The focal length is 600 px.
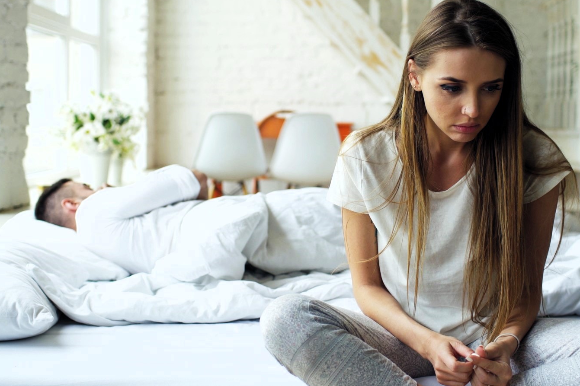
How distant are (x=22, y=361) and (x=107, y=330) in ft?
0.71

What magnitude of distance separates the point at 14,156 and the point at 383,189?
1.78 metres

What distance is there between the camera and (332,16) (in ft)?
12.6

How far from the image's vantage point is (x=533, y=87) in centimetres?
471

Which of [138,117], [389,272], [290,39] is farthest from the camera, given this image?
[290,39]

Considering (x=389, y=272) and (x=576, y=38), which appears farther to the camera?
(x=576, y=38)

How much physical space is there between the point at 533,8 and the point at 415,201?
4111mm

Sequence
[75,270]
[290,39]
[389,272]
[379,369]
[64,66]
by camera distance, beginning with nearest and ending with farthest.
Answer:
[379,369] → [389,272] → [75,270] → [64,66] → [290,39]

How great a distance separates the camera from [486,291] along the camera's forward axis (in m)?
1.21

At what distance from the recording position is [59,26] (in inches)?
138

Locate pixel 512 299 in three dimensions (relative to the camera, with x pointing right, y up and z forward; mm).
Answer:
(440, -210, 1186)

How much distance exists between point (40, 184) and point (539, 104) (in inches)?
146

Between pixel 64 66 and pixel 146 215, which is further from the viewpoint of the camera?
pixel 64 66

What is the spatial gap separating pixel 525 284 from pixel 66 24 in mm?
3233

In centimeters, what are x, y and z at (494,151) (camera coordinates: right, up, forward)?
(42, 9, 122)

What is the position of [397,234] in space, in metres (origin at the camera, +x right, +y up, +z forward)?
(0.22, -0.09, 1.24)

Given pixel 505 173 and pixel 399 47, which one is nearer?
pixel 505 173

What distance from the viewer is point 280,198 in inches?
74.1

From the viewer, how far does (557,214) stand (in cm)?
170

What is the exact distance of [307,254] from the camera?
178 cm

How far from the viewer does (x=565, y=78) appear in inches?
167

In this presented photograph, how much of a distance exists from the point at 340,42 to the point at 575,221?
7.45 feet

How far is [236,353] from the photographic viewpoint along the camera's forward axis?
130cm
